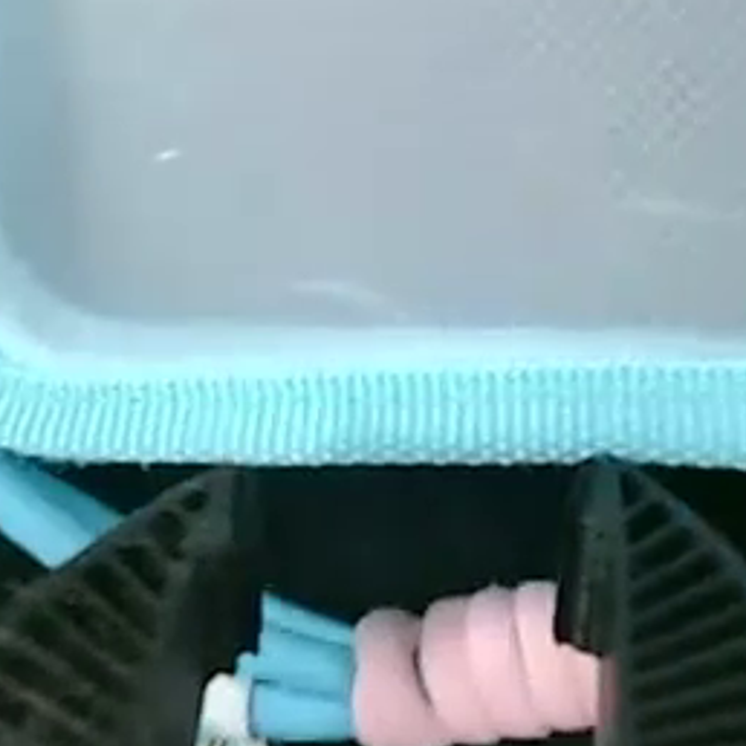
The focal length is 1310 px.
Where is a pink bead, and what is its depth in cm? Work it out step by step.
Pixel: (464, 666)
Edges: (463, 596), (482, 745)
Apparent span = sqrt((482 - 463)**2 + (745 - 596)**2) = 150 px
True span ~ 1.7 cm
Depth = focal length * true span / apparent span = 1310 * 1.7 / 150 = 14.8 cm
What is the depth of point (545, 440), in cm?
14.1
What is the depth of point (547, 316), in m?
0.149
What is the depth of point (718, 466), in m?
0.136
